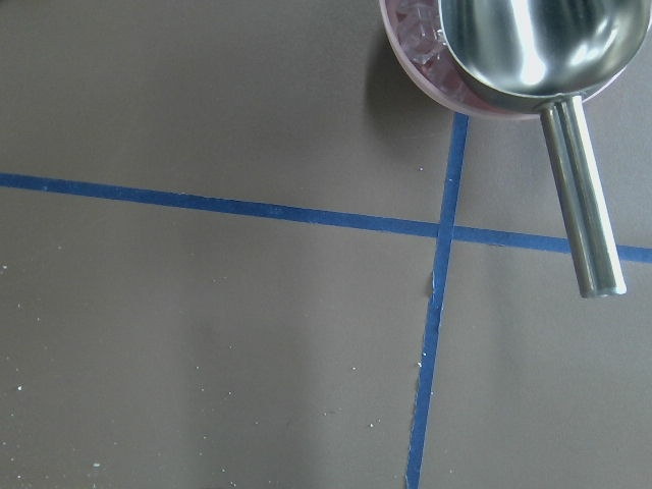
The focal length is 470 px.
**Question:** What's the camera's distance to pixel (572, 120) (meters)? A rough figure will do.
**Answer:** 0.22m

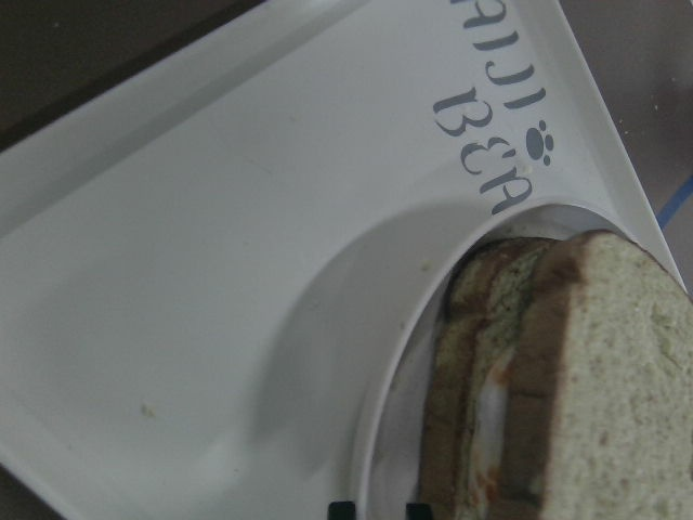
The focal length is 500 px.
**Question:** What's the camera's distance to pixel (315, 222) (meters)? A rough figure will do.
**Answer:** 0.18m

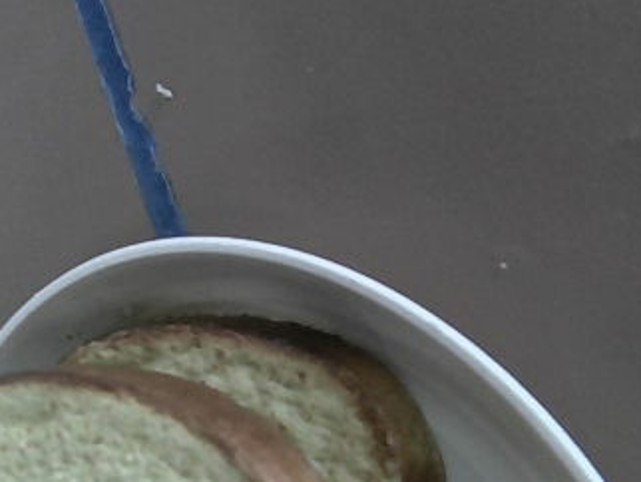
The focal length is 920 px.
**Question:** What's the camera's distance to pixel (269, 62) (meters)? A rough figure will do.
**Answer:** 0.21m

